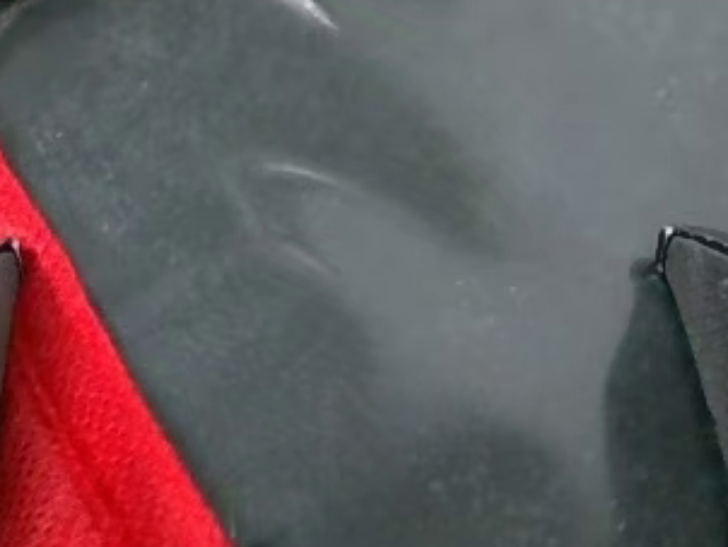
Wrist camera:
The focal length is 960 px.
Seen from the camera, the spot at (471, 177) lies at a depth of 0.113 m.
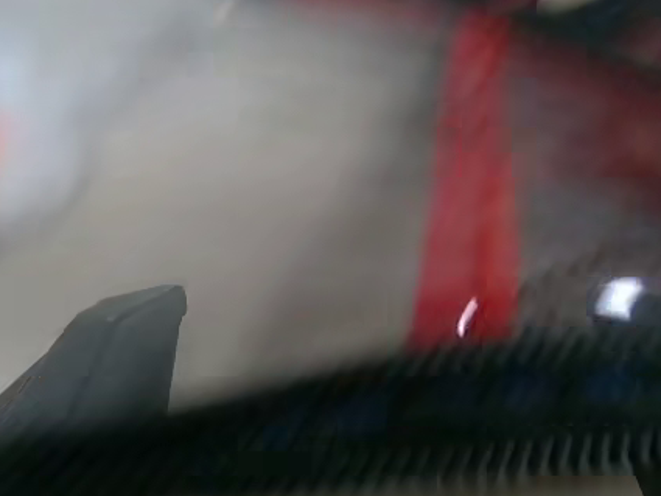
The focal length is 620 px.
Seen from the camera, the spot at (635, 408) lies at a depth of 0.065 m.
